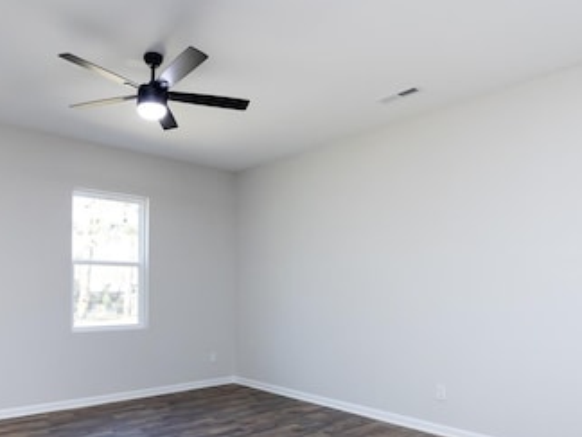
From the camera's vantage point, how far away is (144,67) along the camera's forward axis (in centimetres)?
336

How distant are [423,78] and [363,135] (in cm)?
122

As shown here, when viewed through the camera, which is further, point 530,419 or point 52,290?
point 52,290

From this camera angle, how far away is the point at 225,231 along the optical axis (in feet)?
20.0

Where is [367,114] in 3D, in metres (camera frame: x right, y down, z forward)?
(0.63, -0.89, 4.52)

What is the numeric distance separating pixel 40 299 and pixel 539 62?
456 cm

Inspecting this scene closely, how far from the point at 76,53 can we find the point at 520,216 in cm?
342

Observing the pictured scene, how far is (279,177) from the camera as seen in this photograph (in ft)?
19.0

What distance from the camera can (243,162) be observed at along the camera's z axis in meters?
5.88

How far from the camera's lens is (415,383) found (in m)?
4.32

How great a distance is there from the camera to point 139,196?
5262 mm

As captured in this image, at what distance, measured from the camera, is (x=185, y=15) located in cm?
280

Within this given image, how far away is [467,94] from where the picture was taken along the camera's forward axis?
419 cm

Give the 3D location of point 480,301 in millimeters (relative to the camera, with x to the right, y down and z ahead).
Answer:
(1490, 699, 4059)

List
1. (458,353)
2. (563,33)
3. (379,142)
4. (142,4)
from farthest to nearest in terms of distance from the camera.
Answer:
(379,142) → (458,353) → (563,33) → (142,4)

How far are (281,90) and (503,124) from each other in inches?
69.0

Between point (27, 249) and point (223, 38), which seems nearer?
point (223, 38)

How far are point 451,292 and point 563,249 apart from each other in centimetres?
87

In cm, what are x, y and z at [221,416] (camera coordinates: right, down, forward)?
(-68, 191, 430)

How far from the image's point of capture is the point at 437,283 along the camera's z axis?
432 centimetres

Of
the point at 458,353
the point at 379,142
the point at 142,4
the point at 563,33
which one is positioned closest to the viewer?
the point at 142,4

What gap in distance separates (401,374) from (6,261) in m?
3.87

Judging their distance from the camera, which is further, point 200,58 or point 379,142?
point 379,142
